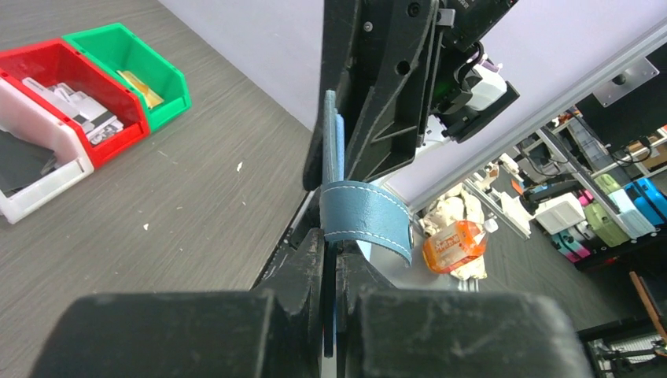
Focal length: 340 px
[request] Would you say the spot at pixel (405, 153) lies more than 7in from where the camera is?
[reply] yes
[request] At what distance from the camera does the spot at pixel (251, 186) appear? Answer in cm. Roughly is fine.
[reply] From the viewpoint of this photo, the spot at pixel (251, 186) is 70cm away.
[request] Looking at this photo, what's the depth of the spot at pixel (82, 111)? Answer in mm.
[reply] The camera is separated from the spot at pixel (82, 111) by 529mm.
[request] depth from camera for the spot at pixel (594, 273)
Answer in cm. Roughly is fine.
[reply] The distance from the camera to the spot at pixel (594, 273) is 508cm.
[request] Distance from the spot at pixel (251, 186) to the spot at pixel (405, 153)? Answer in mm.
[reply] The spot at pixel (251, 186) lies at a distance from the spot at pixel (405, 153) of about 515mm.
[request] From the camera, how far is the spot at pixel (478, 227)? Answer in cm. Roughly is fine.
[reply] The spot at pixel (478, 227) is at a depth of 86cm.
